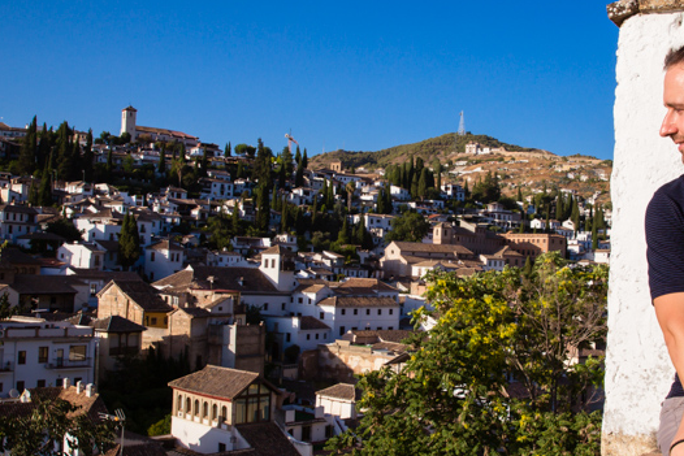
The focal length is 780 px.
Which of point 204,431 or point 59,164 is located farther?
point 59,164

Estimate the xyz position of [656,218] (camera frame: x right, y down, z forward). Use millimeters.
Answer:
(866, -25, 2071)

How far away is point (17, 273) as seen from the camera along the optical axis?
48.6 m

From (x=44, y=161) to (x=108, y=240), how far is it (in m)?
22.3

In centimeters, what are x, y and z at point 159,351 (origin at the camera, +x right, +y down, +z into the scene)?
(-925, 635, 4059)

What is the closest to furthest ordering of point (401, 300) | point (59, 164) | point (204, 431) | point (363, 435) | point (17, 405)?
point (363, 435), point (17, 405), point (204, 431), point (401, 300), point (59, 164)

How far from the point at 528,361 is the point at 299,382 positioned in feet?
116

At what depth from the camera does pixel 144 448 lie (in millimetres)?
22496

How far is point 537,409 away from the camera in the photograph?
24.2 ft

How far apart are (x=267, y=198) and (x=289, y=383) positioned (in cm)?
3216

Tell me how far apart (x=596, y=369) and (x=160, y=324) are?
3662 centimetres

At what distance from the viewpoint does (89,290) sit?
161 ft

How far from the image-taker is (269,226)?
6943 centimetres

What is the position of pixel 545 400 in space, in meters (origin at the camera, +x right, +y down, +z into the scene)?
(2.06, 1.76, 7.66)

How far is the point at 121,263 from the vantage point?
5819 centimetres

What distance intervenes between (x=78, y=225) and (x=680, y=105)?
6280cm

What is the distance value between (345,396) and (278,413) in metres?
3.11

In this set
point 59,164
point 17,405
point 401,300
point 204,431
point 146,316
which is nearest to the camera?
point 17,405

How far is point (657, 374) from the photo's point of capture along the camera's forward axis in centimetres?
261

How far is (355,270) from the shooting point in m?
64.8

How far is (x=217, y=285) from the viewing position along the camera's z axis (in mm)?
48224

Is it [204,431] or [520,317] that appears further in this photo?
[204,431]

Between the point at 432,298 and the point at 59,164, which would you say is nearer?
the point at 432,298
